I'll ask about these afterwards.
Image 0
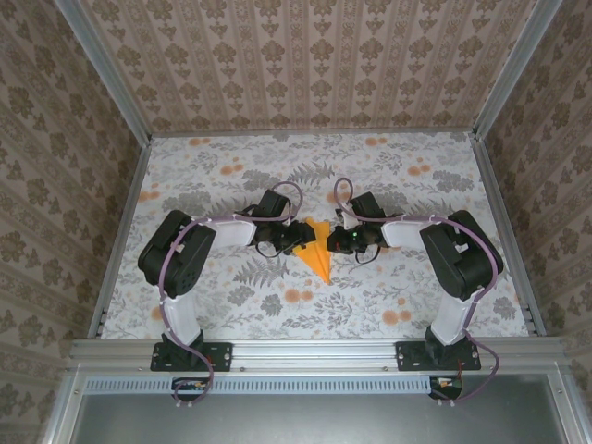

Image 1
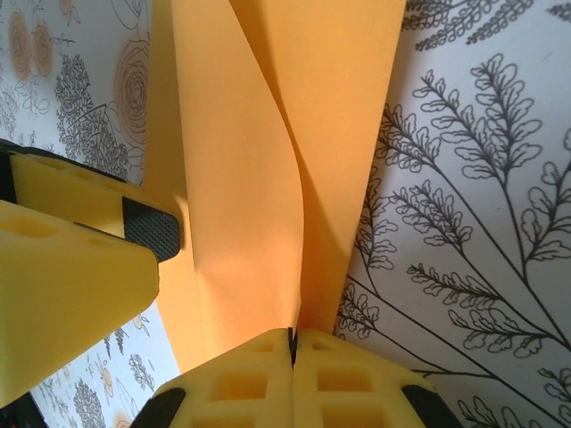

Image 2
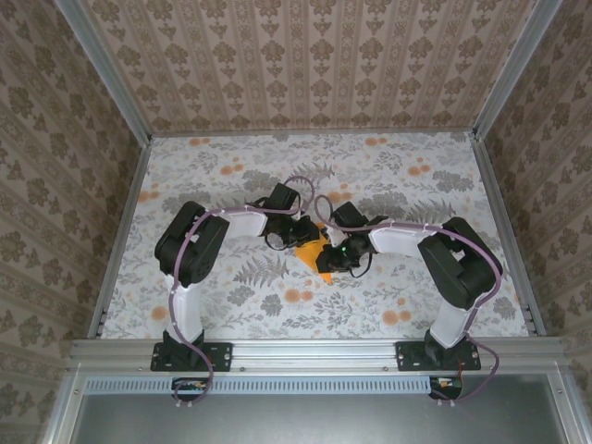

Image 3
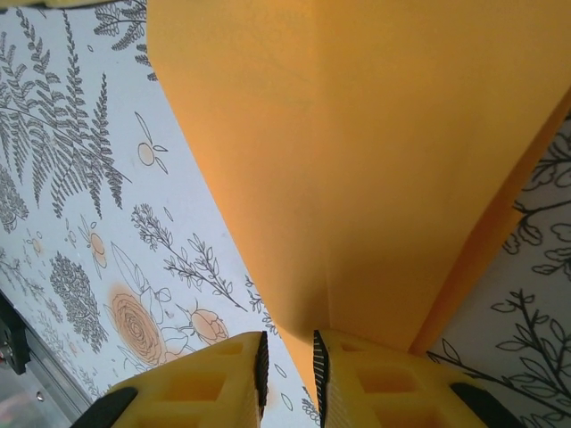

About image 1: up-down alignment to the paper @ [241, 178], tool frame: 4 centimetres up.
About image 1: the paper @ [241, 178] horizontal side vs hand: Left.
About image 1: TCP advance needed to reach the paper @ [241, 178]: 2 centimetres.
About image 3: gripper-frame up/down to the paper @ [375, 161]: 5 centimetres up.
